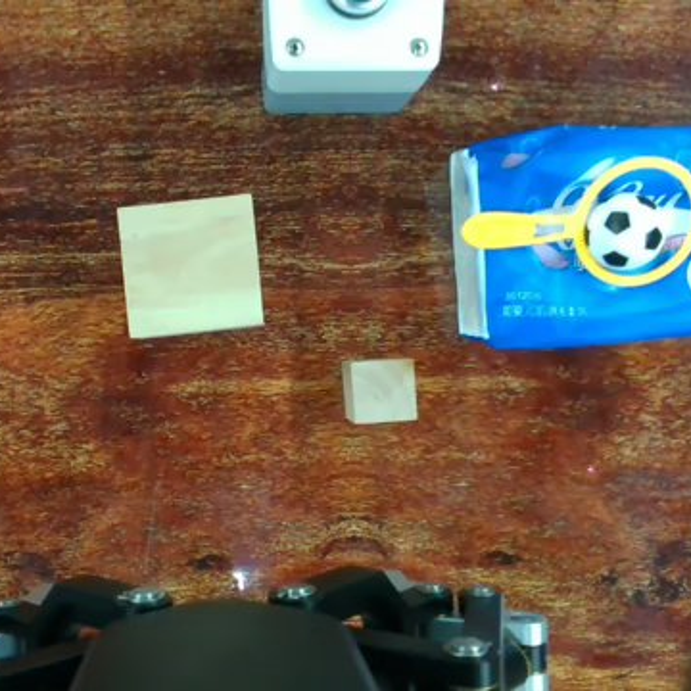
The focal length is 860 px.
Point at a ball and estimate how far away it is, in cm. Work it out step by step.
Location: (626, 238)
Opposite edges: (624, 194), (624, 271)
Apparent span = 271 − 194 = 77 px
Physical span ≈ 3.5 cm
Distance from the camera = focal length × physical span / apparent span = 860 × 3.5 / 77 = 39.1 cm
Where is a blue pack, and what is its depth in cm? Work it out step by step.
Location: (536, 300)
Opposite edges: (613, 126), (622, 339)
Apparent span = √((622 − 613)² + (339 − 126)²) = 213 px
Physical span ≈ 10.0 cm
Distance from the camera = focal length × physical span / apparent span = 860 × 10.0 / 213 = 40.4 cm
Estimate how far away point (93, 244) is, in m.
0.445
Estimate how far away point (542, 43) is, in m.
0.446
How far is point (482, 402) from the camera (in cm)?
45.0
